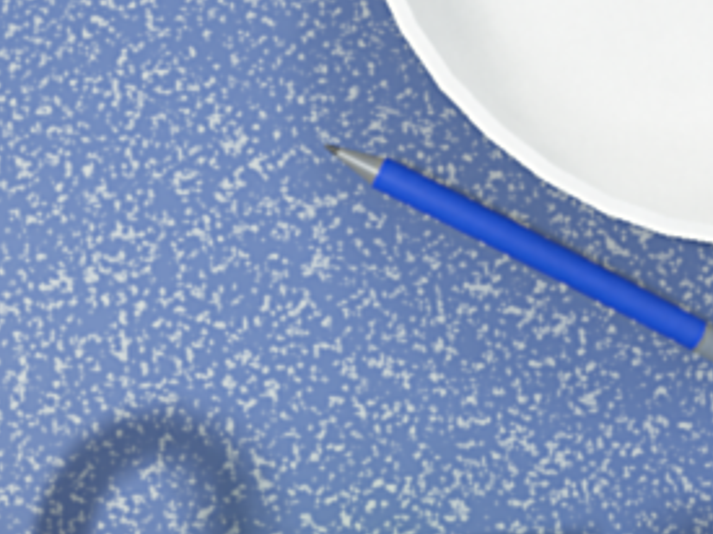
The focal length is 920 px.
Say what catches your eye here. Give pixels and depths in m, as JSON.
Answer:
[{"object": "pen", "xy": [540, 255], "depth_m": 0.181}]

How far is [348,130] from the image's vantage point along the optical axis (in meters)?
0.189

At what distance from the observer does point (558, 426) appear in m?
0.183

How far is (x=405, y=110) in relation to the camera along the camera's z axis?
19.0cm

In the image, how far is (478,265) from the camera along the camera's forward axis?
187 mm
